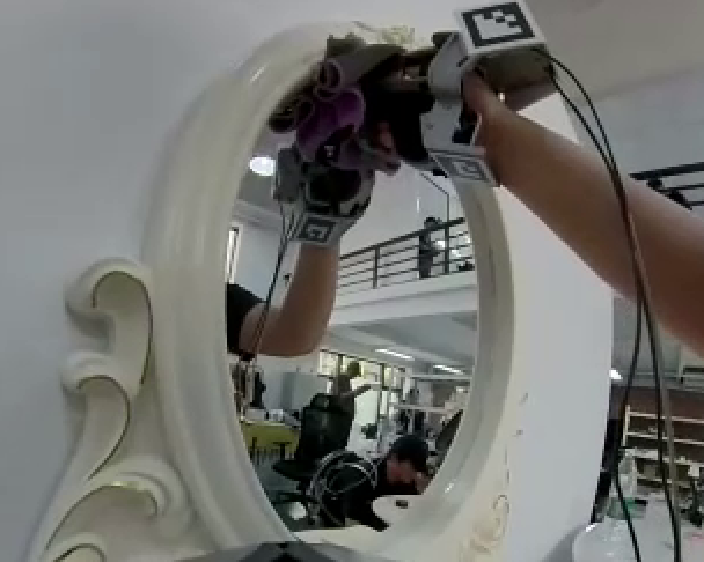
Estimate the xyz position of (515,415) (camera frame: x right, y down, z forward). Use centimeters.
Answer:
(26.7, 19.9, 51.9)

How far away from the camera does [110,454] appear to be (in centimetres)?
15.5

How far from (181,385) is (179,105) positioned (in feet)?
0.653

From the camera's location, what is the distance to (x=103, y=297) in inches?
6.73

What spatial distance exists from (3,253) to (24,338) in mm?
52

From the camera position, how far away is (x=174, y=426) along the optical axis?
0.181 m

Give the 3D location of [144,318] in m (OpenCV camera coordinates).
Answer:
(-0.121, 0.017, 0.183)

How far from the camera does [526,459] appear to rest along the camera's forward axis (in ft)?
1.868

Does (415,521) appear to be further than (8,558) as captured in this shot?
Yes

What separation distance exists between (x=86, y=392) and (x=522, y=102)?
0.435 meters

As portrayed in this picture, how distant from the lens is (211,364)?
0.205 metres

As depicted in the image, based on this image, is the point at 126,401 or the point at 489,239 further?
the point at 489,239

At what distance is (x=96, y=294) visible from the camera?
168 mm

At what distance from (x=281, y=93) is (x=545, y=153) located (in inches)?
8.88

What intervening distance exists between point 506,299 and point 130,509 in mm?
566

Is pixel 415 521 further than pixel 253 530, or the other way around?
pixel 415 521

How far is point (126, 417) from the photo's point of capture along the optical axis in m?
0.165

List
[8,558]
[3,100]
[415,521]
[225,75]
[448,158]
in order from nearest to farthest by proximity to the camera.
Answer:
[8,558] < [3,100] < [225,75] < [448,158] < [415,521]

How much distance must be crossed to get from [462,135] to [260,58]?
17.8 centimetres

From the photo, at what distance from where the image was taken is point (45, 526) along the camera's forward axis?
118 millimetres

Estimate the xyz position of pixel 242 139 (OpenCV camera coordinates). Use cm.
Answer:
(-7.7, -10.8, 25.4)

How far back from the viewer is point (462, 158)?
31.0 cm

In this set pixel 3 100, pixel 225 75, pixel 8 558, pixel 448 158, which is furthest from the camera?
pixel 448 158
